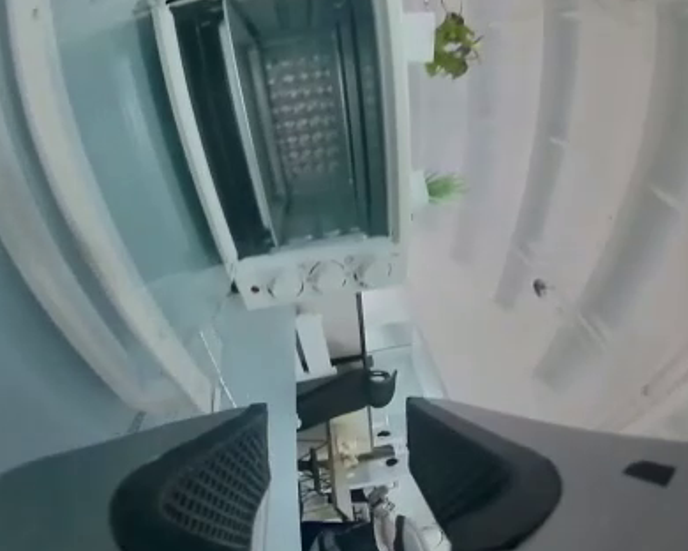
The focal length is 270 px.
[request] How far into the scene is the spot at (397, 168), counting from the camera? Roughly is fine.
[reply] I'd say 30cm.
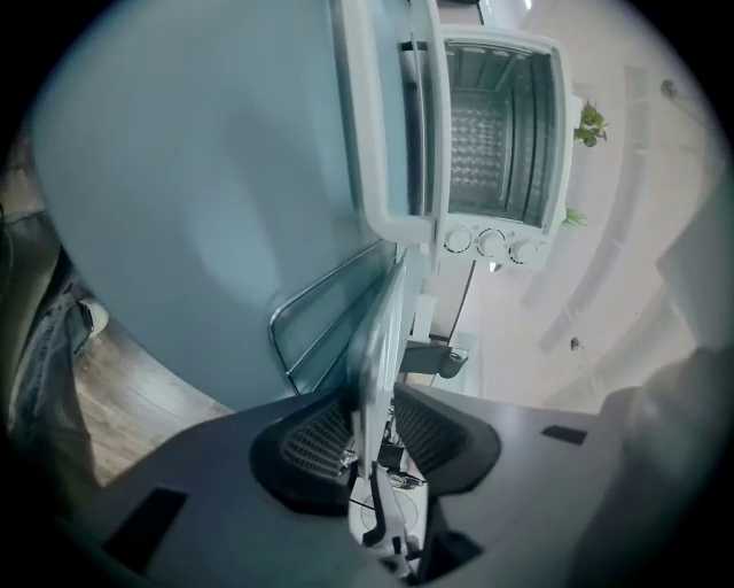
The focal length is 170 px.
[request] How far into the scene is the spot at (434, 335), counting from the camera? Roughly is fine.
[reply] I'd say 118cm.
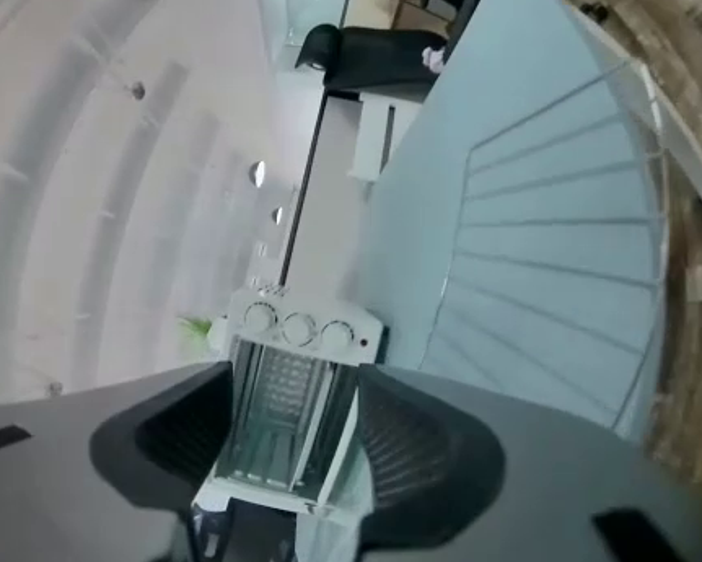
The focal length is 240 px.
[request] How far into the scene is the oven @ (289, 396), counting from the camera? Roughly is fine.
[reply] I'd say 64cm.
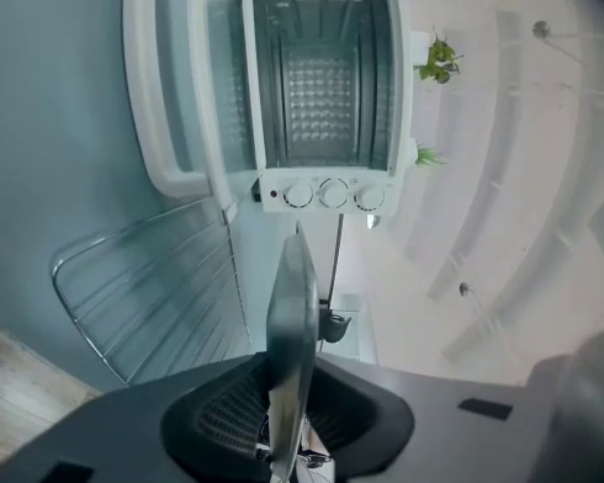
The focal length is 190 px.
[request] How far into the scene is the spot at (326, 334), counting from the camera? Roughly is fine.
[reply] I'd say 122cm.
